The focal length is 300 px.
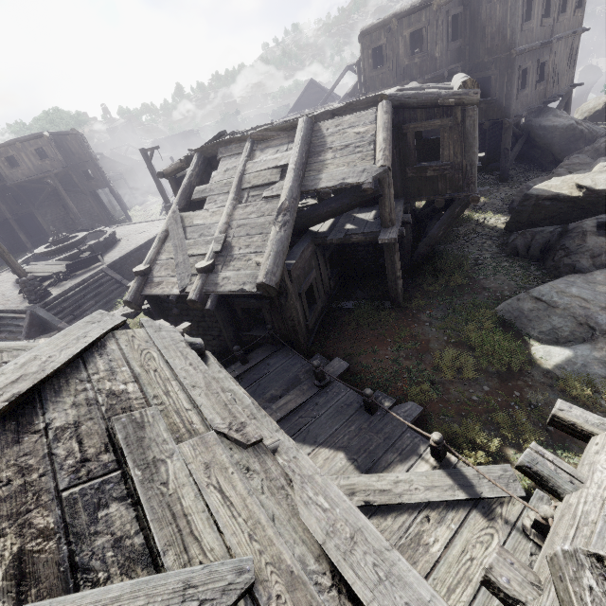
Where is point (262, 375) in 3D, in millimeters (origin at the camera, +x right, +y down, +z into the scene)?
(-1123, 2021, 8453)

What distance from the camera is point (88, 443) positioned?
8.21 ft

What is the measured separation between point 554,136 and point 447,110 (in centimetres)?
1175

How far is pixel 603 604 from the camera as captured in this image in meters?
1.46

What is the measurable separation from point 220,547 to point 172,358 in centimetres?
220

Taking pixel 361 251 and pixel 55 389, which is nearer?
pixel 55 389

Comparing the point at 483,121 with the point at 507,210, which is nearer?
the point at 507,210

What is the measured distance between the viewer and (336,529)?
2350 mm

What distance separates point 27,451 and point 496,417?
7.16m

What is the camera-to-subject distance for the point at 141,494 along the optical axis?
2189 mm

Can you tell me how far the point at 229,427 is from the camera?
3.04 meters

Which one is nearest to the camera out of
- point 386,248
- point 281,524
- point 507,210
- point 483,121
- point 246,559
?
point 246,559

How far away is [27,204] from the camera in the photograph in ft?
104

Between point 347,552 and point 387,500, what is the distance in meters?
3.37

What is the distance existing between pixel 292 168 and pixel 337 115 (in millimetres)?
4670

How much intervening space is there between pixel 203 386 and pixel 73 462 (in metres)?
1.31

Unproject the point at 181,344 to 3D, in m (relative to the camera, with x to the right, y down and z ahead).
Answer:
(-1.62, 0.55, 4.04)

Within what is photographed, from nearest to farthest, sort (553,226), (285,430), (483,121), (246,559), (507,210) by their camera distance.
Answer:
(246,559) < (285,430) < (553,226) < (507,210) < (483,121)

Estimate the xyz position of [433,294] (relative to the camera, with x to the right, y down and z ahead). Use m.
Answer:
(4.33, -0.27, 10.08)

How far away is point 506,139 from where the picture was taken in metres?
15.9

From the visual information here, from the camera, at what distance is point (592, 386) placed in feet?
20.4

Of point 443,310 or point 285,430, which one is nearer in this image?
point 285,430

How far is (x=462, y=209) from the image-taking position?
979 cm
